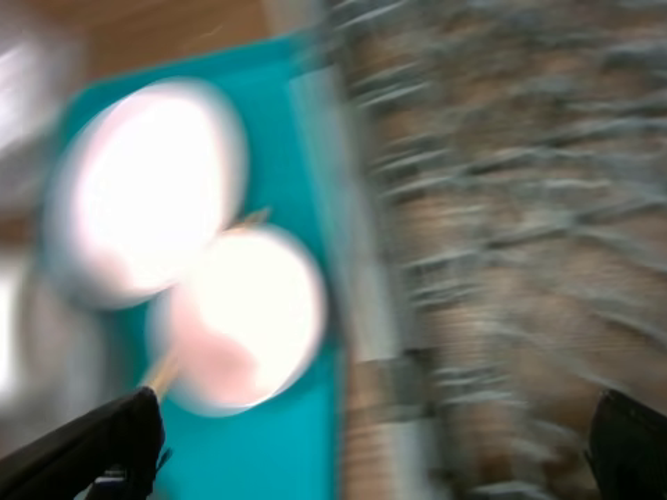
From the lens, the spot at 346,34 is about 35cm away.
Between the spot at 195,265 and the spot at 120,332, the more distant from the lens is the spot at 120,332.
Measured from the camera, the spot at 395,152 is 32cm away.
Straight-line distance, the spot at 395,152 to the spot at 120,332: 28cm.
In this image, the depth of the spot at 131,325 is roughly 41cm.
